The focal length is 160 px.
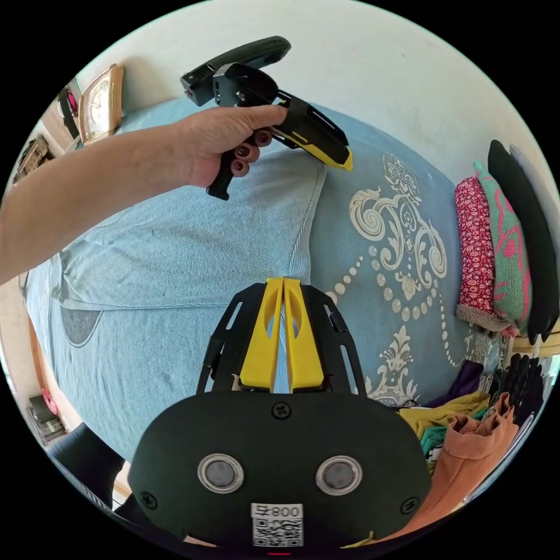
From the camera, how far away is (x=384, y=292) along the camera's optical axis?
0.240 meters

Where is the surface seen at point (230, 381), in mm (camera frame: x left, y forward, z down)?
(21, 58, 40)

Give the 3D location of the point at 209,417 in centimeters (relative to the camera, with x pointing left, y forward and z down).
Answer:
(2.4, 4.0, 4.4)

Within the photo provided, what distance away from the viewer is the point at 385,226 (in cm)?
25.7

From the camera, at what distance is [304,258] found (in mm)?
225

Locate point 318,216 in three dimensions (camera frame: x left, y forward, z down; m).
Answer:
(-0.058, 0.246, -0.107)

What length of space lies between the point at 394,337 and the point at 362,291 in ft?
0.334

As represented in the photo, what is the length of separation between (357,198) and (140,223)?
15.61 inches

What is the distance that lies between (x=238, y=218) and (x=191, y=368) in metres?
0.231

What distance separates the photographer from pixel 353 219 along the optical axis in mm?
252

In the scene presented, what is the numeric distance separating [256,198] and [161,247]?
170 mm

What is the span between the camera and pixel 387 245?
0.252 meters

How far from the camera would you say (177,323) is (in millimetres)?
205

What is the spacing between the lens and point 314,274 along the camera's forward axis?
0.764 feet

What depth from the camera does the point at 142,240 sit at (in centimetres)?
21.2

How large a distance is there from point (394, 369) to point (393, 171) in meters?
0.427

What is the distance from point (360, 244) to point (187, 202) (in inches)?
11.59

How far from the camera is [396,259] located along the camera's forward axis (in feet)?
0.823
